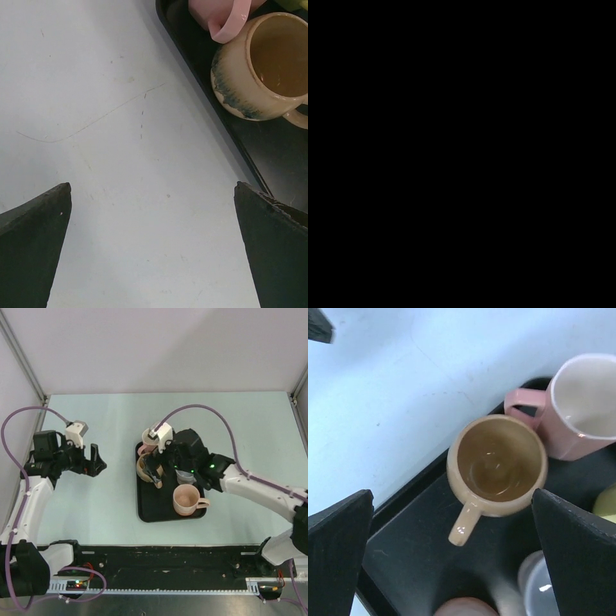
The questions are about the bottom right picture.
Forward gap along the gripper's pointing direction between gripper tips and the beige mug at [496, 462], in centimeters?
The beige mug at [496, 462]: 12.1 centimeters.
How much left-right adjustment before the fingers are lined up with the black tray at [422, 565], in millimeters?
35 millimeters left or so.
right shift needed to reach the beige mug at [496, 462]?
Yes
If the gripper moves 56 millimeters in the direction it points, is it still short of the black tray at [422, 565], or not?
No
